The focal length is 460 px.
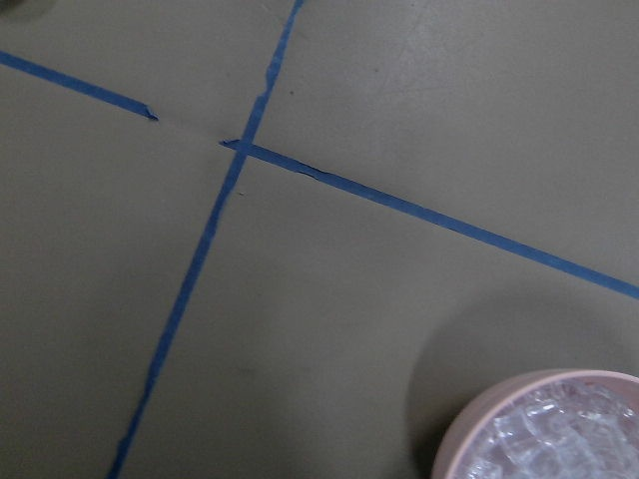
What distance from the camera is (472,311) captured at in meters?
0.390

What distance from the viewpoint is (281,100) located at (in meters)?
0.388

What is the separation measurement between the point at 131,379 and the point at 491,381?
11.67 inches

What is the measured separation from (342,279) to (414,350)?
8.4cm

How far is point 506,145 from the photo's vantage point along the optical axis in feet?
1.307

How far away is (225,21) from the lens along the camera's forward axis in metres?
0.387

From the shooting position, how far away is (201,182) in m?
0.380

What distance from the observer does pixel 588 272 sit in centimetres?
39.9

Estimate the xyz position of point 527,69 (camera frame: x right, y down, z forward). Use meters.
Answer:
(0.181, -0.147, 0.403)

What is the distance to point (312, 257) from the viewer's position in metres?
0.384

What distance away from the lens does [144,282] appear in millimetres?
374

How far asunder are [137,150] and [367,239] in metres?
0.204

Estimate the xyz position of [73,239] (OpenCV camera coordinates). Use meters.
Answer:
(-0.199, 0.002, 0.372)

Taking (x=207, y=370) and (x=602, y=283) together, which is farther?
(x=602, y=283)

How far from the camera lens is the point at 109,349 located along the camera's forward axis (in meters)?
0.370

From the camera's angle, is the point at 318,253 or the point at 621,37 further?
the point at 621,37

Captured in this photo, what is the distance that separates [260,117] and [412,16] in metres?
0.159

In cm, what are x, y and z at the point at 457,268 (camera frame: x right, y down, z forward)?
(11.6, 2.6, 39.1)

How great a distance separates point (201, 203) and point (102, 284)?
4.04 inches

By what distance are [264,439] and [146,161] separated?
24.7cm

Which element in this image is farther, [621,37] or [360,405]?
[621,37]
